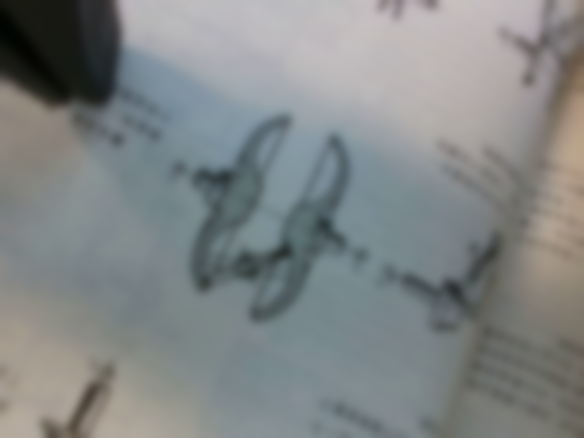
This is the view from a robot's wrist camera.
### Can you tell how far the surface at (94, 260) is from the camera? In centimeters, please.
11.4 cm

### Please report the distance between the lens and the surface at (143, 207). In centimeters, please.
11.7 cm

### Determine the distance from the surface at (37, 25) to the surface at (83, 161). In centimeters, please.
3.4 cm

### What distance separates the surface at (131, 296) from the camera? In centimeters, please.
11.4 cm

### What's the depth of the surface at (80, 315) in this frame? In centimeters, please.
11.2 cm

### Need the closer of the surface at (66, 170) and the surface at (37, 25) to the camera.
The surface at (37, 25)

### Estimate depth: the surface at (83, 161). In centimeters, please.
11.5 cm

